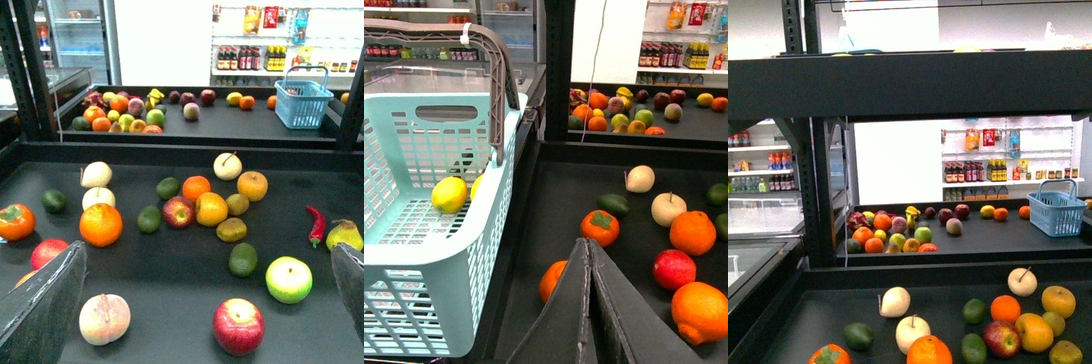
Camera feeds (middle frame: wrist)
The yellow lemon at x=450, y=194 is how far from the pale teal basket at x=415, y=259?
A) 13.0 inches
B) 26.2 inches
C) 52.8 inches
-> A
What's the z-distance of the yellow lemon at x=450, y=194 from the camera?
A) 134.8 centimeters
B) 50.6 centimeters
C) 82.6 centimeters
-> B
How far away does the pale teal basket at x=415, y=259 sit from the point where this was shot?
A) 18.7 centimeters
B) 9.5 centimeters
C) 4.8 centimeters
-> A
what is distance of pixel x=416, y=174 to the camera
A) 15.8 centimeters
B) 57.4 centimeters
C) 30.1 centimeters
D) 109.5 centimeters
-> B
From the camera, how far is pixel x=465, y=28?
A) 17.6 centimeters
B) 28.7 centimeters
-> B
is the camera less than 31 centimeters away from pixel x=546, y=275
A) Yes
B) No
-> B
